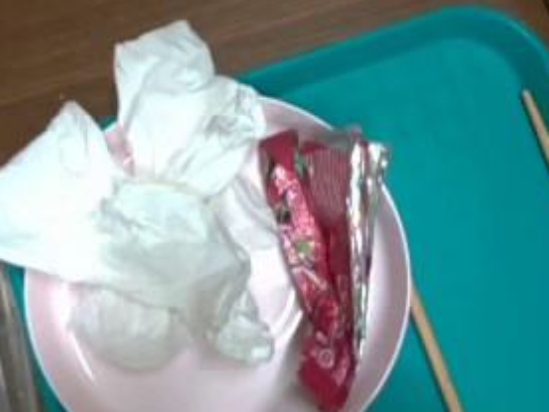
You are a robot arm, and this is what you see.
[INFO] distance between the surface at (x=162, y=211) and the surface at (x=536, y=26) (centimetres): 24
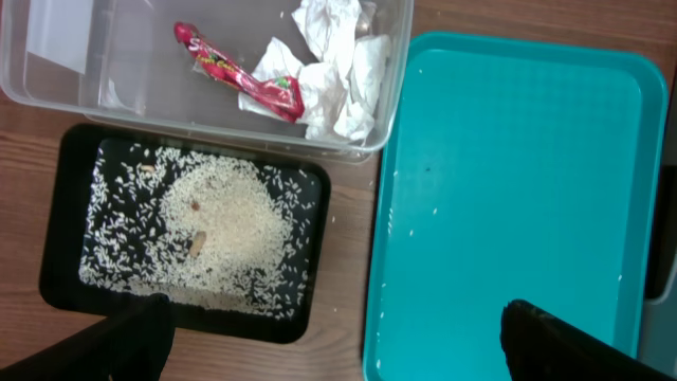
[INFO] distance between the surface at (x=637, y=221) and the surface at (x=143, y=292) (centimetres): 56
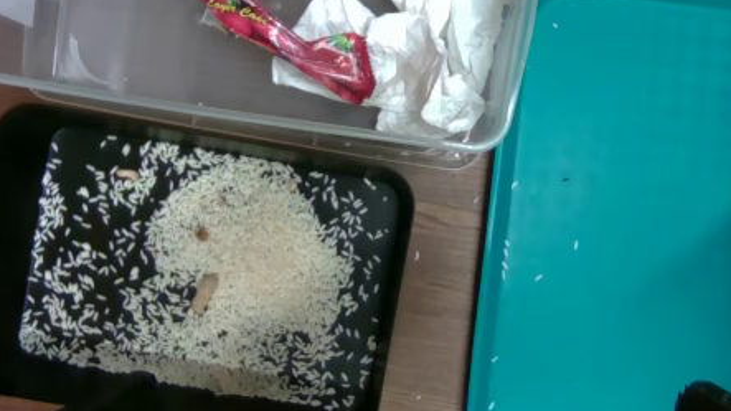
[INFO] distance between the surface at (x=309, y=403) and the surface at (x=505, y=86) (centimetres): 26
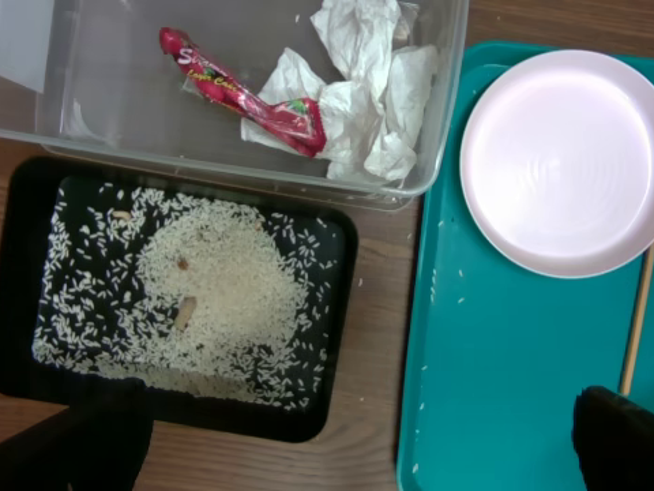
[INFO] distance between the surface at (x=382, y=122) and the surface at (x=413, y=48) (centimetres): 6
